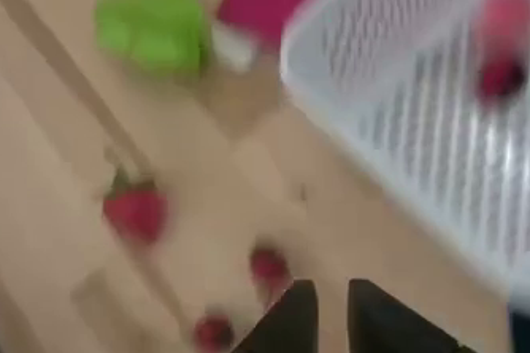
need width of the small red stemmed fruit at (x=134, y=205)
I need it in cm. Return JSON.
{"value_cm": 3.5}

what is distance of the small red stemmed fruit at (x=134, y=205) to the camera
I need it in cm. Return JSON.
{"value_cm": 28.0}

